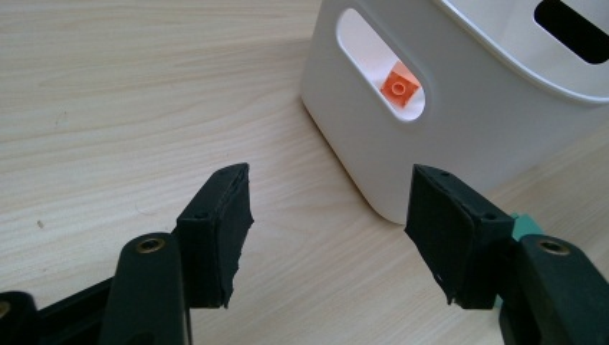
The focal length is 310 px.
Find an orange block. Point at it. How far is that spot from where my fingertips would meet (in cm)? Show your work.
Where the fingertips would meet: at (332, 190), depth ≈ 11.2 cm
Orange block: at (400, 86), depth ≈ 30.8 cm
Ahead = object depth − fingertip depth = 30.8 − 11.2 = 19.6 cm
Right of the fingertips ≈ 8.6 cm
Down from the fingertips ≈ -9.1 cm
Distance = √(ahead² + right² + down²) = √(19.6² + 8.6² + (-9.1)²) = 23.3 cm
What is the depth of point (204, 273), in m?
0.073
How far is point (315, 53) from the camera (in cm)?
23.6
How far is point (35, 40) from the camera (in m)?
0.254
